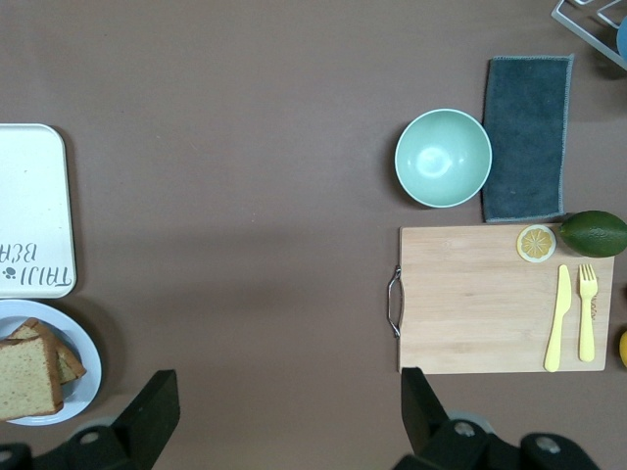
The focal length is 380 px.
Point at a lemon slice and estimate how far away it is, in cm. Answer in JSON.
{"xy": [536, 244], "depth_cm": 57.1}
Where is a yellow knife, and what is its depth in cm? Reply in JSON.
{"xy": [562, 304], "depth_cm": 58.5}
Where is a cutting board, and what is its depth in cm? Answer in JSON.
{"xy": [477, 312], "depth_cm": 58.9}
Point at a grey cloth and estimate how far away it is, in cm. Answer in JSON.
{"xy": [525, 115], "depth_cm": 55.6}
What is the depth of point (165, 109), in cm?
55.9
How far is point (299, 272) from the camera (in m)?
0.591
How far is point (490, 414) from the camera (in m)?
0.617
